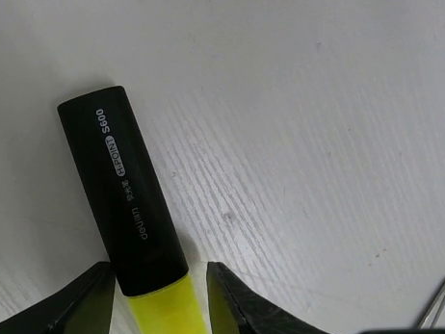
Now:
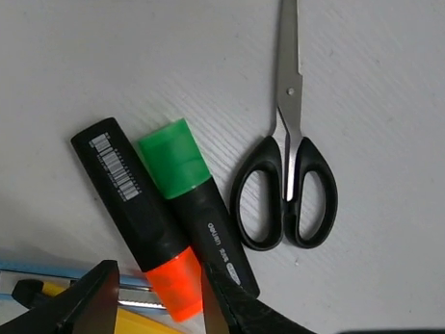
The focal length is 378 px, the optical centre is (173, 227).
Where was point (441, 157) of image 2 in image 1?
out of view
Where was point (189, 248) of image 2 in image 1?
moved
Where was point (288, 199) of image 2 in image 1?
out of view
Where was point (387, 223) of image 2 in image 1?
out of view
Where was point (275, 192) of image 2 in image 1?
out of view
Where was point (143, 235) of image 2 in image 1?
moved
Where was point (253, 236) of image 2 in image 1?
out of view
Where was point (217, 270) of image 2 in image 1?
on the gripper
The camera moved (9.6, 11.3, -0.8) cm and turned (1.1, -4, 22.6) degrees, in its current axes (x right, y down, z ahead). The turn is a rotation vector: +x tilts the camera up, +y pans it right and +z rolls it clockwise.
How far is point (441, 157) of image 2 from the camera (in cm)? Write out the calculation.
Same point in image 1: out of view, so can't triangulate
Estimated depth ~ 23.6 cm
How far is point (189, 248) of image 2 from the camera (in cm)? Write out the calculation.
Same point in image 1: it moved, so can't triangulate
Estimated depth ~ 18.8 cm
